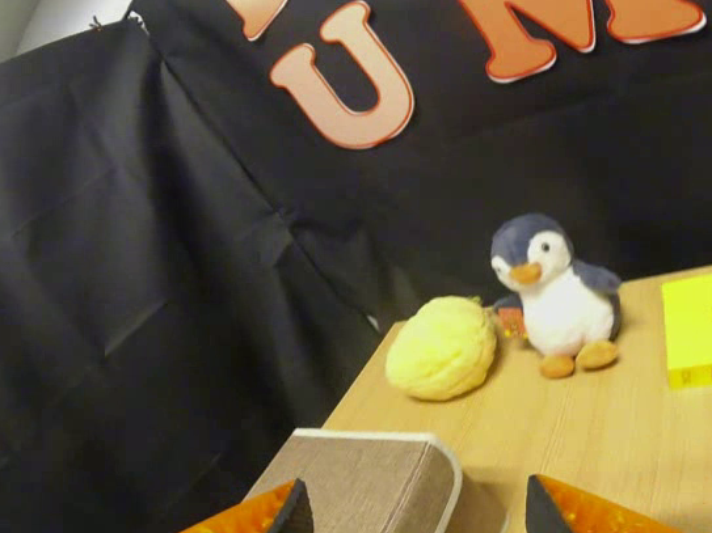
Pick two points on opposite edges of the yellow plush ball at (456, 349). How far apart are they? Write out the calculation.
Physical size ~ 15.5 cm
Edges: (388, 349), (497, 349)
Size in pixels = 497 - 388 = 109 px
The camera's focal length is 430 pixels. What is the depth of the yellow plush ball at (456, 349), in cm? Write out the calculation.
Depth = focal length * physical size / size in pixels = 430 * 15.5 / 109 = 61.1 cm
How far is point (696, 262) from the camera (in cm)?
61.7
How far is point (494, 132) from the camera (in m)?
0.658
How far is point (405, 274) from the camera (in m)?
1.038
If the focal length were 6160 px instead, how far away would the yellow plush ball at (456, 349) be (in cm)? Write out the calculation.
Depth = focal length * physical size / size in pixels = 6160 * 15.5 / 109 = 876.0 cm
